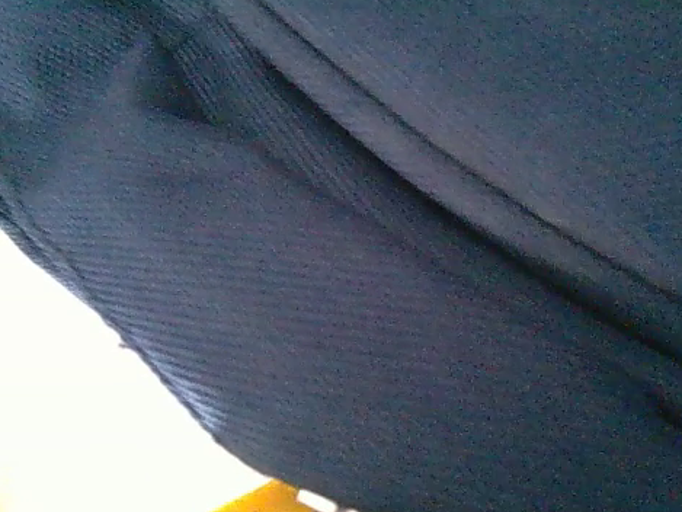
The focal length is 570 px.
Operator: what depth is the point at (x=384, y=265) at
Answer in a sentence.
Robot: The camera is 2.9 inches from the point at (x=384, y=265).
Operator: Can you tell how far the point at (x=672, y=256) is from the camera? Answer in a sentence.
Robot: The depth is 2.6 inches.
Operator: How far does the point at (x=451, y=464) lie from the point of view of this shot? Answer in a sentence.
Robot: Its depth is about 2.4 inches.
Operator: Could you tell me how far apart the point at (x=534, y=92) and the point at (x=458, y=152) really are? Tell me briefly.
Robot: Around 0.5 inches, point to point.
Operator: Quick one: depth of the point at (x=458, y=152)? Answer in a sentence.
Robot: The camera is 2.9 inches from the point at (x=458, y=152).
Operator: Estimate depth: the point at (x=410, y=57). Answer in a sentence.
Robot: Its depth is about 3.0 inches.
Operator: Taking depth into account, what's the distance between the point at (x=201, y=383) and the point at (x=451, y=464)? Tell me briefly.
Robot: About 1.2 inches.
